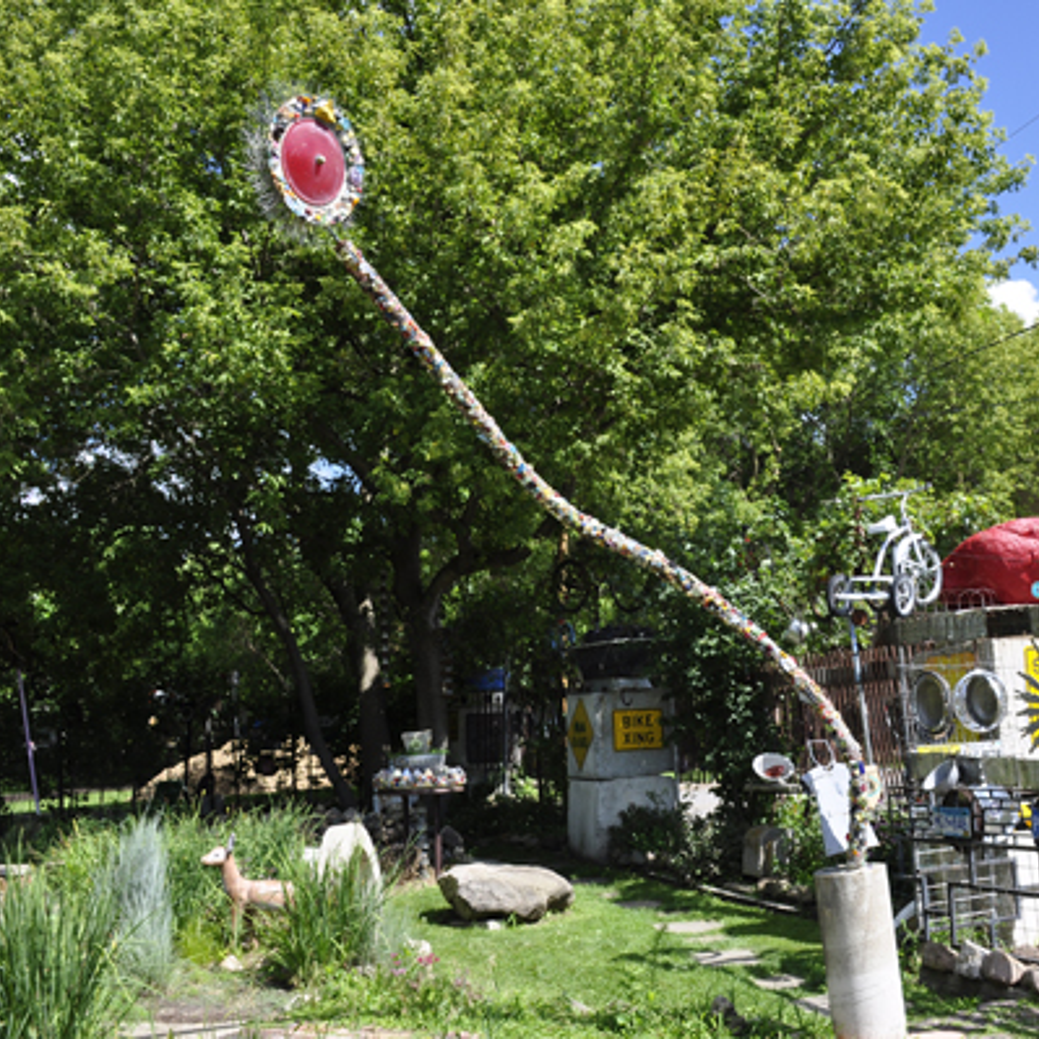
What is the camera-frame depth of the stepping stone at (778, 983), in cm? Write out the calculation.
Edges: (754, 984), (805, 980)
True size across the view ≈ 35.8 cm
Apparent size = √((805 - 754)² + (984 - 980)²) = 51 px
Focal length ≈ 1150 px
Distance from the camera = focal length · true size / apparent size = 1150 · 35.8 / 51 = 807.3 cm
